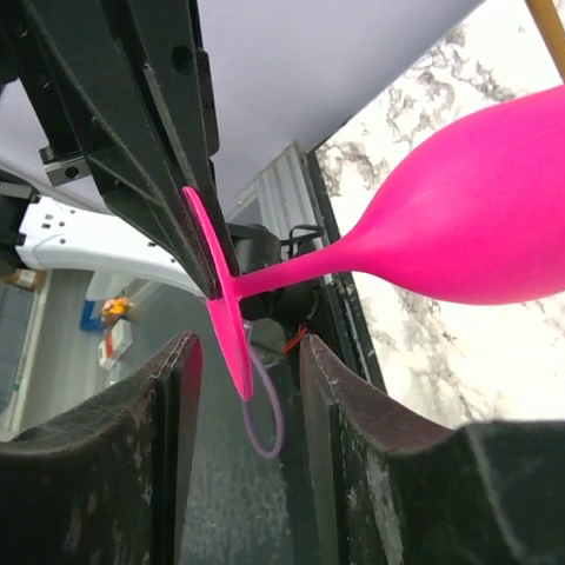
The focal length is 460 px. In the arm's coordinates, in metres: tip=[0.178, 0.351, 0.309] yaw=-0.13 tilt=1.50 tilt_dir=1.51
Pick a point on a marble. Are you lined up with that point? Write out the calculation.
Marble: pixel (557, 356)
Going straight down, the gripper lands at: (559, 480)
Error right in the image ≈ 0.028 m
Error up in the image ≈ 0.085 m
Image right, in the arm's axes = (cos(yaw), sin(yaw)) = (cos(-0.13), sin(-0.13)) = (0.992, -0.130)
Image up, in the arm's axes = (-sin(yaw), cos(yaw)) = (0.130, 0.992)
Move = error right × image right + error up × image up = 0.028 × (0.992, -0.130) + 0.085 × (0.130, 0.992) = (0.039, 0.081) m
Goal = tip + move = (0.178, 0.351) + (0.039, 0.081) = (0.217, 0.432) m
Distance to move = √(0.039² + 0.081²) = 0.090 m
Lined up (within 0.02 m)? 0.090 ≥ 0.02, so no
